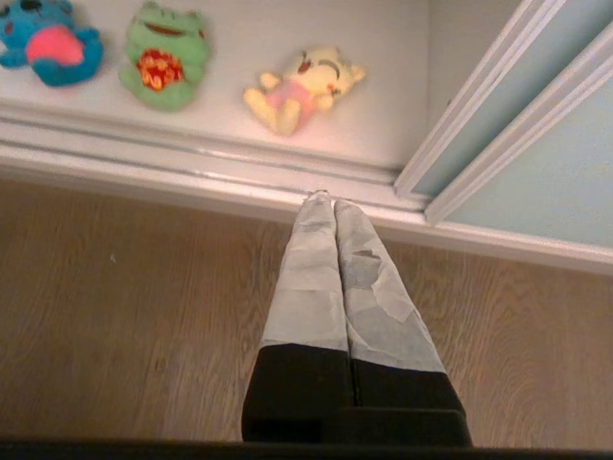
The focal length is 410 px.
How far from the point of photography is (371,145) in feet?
2.262

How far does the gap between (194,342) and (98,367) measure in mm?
142

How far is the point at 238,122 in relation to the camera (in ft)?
2.197

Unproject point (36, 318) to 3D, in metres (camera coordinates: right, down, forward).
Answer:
(-0.410, 0.134, 0.605)

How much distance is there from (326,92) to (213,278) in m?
0.342

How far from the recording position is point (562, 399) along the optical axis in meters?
0.672

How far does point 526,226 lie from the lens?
2.070ft

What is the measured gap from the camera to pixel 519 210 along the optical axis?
584 millimetres

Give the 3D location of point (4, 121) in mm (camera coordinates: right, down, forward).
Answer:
(-479, -173, 631)

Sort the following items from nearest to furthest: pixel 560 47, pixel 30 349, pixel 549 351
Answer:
pixel 560 47, pixel 30 349, pixel 549 351

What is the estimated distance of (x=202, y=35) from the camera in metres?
0.656

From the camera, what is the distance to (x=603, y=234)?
0.624 meters

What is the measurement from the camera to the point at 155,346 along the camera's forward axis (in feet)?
2.018

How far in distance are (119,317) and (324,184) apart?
37.9 centimetres

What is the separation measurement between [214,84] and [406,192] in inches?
14.29

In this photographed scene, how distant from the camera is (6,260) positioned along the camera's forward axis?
62.6cm

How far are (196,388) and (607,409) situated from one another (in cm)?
65.8

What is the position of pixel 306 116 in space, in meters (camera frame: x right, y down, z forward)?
(0.000, -0.178, 0.649)

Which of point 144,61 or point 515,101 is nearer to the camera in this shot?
point 515,101

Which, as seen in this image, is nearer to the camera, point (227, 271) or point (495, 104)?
point (495, 104)

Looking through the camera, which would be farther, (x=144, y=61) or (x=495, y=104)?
(x=144, y=61)

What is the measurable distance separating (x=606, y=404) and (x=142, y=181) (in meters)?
0.831

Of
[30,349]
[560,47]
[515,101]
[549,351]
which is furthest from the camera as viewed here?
[549,351]
